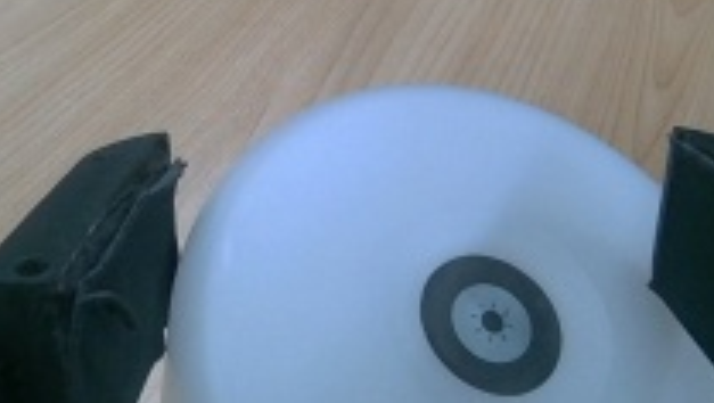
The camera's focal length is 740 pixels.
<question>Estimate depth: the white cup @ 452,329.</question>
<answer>That's 0.098 m.</answer>
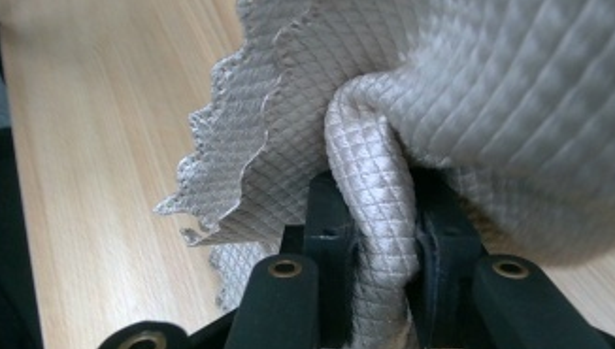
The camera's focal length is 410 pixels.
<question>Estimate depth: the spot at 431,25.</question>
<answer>That's 0.068 m.</answer>
